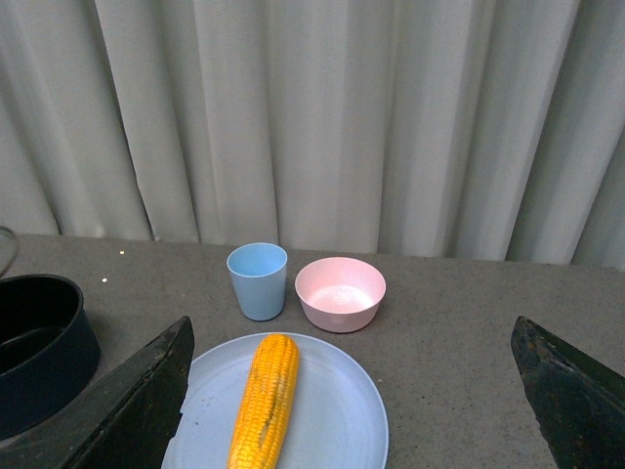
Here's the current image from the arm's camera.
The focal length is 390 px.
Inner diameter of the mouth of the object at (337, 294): 0.110 metres
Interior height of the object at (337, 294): 0.042 metres
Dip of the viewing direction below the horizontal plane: 30°
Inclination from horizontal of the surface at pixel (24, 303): 89°
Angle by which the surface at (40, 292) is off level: 88°
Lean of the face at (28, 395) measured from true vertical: 6°
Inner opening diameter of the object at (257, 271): 0.070 metres
